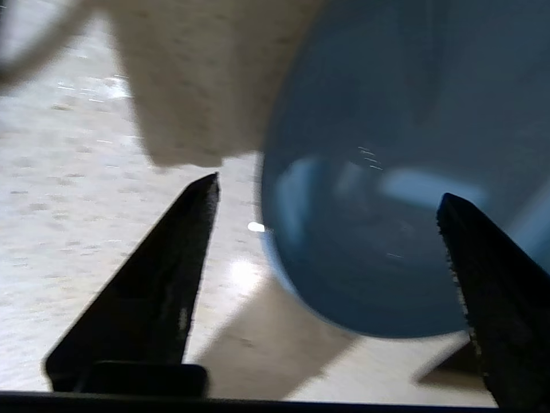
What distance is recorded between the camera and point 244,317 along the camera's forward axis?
0.658 feet

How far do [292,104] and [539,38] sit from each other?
9.5 centimetres

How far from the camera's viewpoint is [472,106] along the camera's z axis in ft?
0.47

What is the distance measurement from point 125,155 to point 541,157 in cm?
17.7

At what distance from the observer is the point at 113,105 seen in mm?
120

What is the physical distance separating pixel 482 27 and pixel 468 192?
71mm

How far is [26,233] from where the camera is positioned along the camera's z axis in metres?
0.14

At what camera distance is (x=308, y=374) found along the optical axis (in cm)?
25.2

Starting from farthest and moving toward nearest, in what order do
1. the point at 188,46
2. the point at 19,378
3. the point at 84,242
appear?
the point at 19,378 > the point at 84,242 > the point at 188,46

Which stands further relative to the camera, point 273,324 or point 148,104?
point 273,324

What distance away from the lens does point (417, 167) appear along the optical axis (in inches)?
6.11

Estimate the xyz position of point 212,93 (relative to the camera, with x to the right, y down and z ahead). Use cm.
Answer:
(-2.0, -3.7, 12.4)

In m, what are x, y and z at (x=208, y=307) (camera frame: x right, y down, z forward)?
(-0.033, 0.051, 0.190)

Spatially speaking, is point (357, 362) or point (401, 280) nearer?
point (401, 280)

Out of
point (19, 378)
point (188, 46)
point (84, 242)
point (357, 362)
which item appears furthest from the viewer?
point (357, 362)

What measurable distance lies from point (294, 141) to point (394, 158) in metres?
0.04

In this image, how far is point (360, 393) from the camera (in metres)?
0.29

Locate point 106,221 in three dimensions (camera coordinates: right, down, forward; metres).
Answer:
(-0.064, 0.006, 0.147)

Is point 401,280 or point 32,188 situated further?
point 401,280

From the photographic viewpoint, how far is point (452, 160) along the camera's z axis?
0.514ft

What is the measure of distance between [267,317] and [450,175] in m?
0.12

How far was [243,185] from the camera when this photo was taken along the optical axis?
0.15 meters
